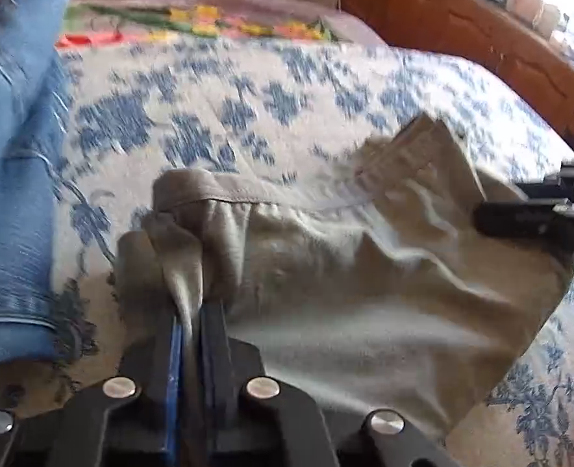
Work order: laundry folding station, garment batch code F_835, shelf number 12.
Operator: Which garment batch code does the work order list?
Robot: The work order lists garment batch code F_835.
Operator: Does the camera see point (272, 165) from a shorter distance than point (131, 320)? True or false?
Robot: false
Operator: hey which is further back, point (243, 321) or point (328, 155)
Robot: That would be point (328, 155).
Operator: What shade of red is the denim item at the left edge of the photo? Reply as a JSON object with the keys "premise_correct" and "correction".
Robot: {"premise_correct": false, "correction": "The denim item at the left edge is blue, not red."}
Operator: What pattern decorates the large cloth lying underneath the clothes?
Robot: It has a blue floral and leafy pattern on a whitish background.
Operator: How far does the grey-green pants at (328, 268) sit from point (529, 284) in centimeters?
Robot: Roughly 10.9 cm in a straight line.
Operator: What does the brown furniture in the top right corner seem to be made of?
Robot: It seems to be made of wood.
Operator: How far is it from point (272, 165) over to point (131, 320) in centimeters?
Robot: Estimated: 12.0 cm.
